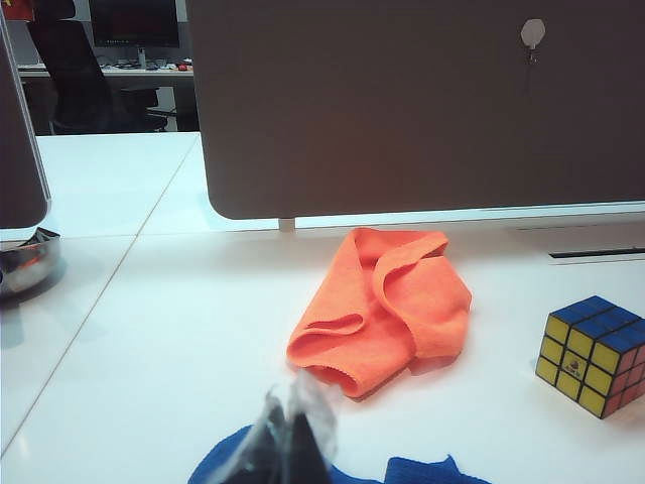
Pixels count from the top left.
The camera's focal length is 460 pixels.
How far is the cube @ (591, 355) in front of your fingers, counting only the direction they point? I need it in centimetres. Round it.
Looks like 18 centimetres.
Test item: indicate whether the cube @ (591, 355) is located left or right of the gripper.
The cube @ (591, 355)? right.
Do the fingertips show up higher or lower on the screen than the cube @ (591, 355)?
In the shot, the fingertips appear lower than the cube @ (591, 355).
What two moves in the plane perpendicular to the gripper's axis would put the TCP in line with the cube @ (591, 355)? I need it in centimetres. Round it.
The gripper should go 19 centimetres right and 15 centimetres down.
